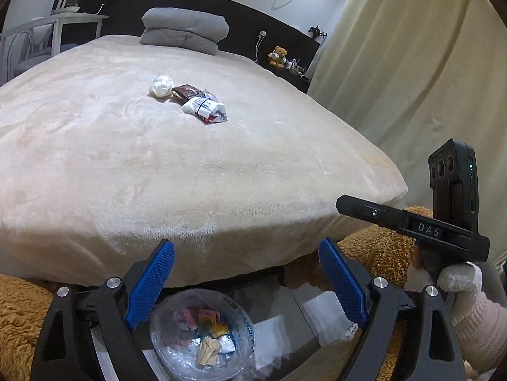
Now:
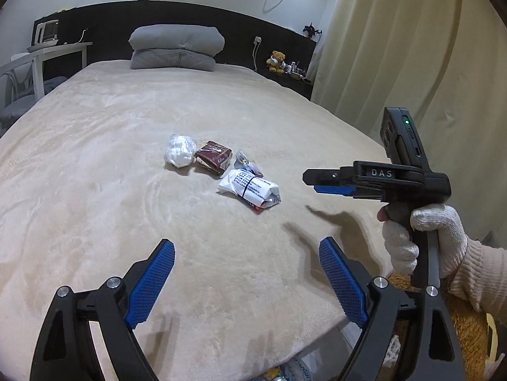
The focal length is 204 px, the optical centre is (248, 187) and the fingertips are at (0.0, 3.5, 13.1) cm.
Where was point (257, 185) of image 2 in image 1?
[208, 103]
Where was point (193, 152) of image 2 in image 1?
[171, 86]
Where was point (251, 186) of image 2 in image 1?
[204, 104]
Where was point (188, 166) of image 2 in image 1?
[166, 97]
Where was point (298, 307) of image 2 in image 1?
[218, 188]
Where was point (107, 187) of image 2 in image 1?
[102, 98]
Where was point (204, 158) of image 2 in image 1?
[178, 91]
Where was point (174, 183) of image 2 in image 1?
[151, 103]
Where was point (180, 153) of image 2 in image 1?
[160, 84]
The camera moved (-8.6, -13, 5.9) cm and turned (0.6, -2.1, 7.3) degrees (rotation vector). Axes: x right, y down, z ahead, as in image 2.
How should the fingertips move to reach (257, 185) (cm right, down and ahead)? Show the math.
Same point in image 1: (208, 103)
Lens distortion: too large to triangulate
Depth by eye: about 27.4 cm
Right of the camera = (x - centre x) * depth / focal length = (257 - 248) * 27.4 / 204 = 1.2 cm
Down from the camera = (y - centre y) * depth / focal length = (185 - 187) * 27.4 / 204 = -0.3 cm
Offset = (right, down, depth) - fingertips = (1.2, -0.3, 27.4) - (0.0, 3.5, 13.1) = (1.2, -3.8, 14.3) cm
Between the fingers? no
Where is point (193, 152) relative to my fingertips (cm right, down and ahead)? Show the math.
Same point in image 1: (171, 86)
Lens distortion: too large to triangulate
Depth by eye: about 32.3 cm
Right of the camera: about -9.0 cm
Down from the camera: about -5.8 cm
Offset = (right, down, depth) - fingertips = (-9.0, -5.8, 32.3) - (0.0, 3.5, 13.1) = (-9.0, -9.3, 19.2) cm
Between the fingers? no
